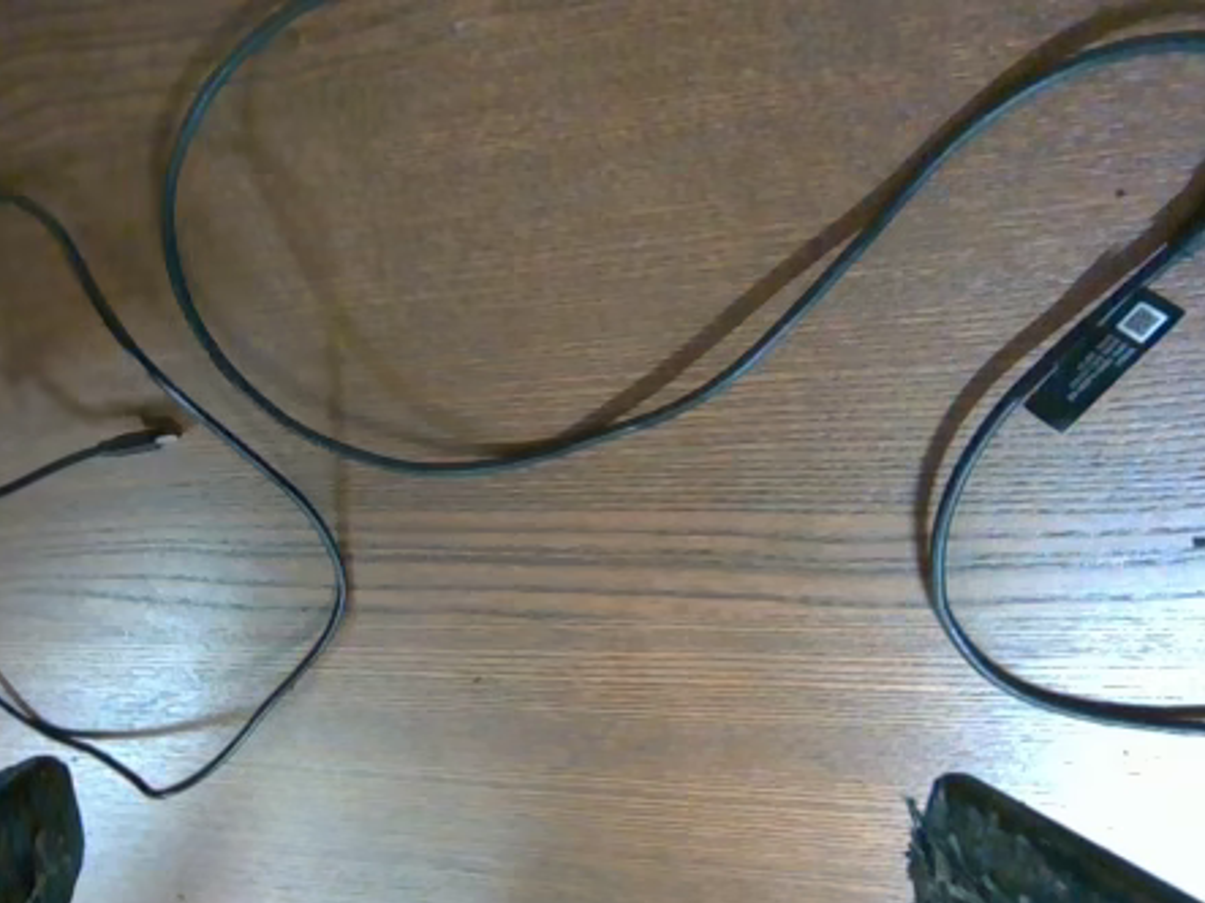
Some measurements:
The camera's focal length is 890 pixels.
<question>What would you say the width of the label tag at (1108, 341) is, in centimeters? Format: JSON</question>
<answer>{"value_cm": 1.5}</answer>
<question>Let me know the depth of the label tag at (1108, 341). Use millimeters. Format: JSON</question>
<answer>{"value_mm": 206}</answer>
